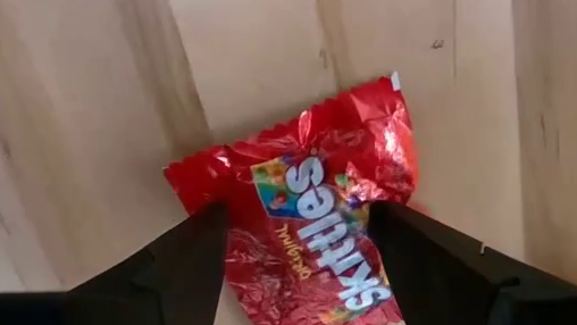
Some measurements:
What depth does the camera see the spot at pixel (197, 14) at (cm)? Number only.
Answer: 9.2
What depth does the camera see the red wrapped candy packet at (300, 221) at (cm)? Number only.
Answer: 10.5
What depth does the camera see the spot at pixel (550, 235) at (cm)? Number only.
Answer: 11.7
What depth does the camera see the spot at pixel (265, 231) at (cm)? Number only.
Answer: 10.6
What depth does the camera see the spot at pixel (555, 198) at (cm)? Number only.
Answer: 11.2
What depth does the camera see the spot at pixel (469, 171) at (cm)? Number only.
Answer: 10.9
